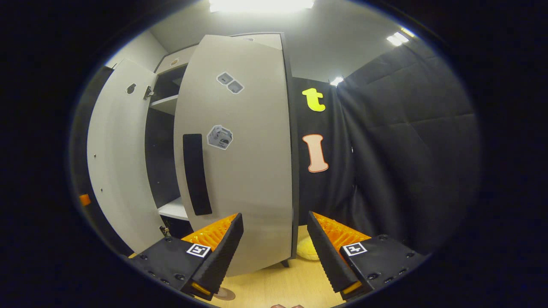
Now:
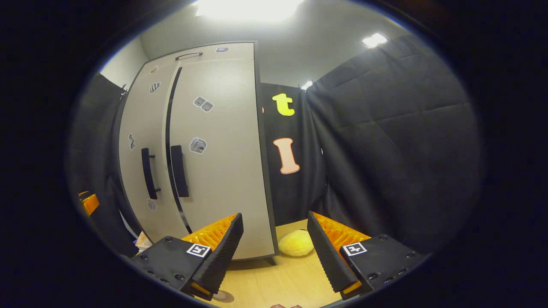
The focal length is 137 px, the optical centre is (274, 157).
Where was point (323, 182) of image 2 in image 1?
[351, 183]
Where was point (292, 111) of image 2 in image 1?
[322, 107]
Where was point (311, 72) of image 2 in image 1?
[340, 67]
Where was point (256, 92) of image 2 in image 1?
[287, 84]
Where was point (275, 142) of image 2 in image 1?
[304, 138]
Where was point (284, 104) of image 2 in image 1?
[315, 99]
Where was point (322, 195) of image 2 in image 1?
[348, 196]
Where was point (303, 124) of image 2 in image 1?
[334, 121]
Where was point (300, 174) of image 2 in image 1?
[328, 173]
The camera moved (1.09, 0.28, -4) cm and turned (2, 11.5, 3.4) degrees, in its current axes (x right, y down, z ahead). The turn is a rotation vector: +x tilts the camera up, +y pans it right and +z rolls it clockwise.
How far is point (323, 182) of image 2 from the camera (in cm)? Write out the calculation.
In image 1: (351, 183)
Lens distortion: too large to triangulate
Depth: about 109.3 cm
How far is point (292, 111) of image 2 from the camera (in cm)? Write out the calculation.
In image 1: (322, 107)
Lens distortion: too large to triangulate
Depth: about 119.8 cm
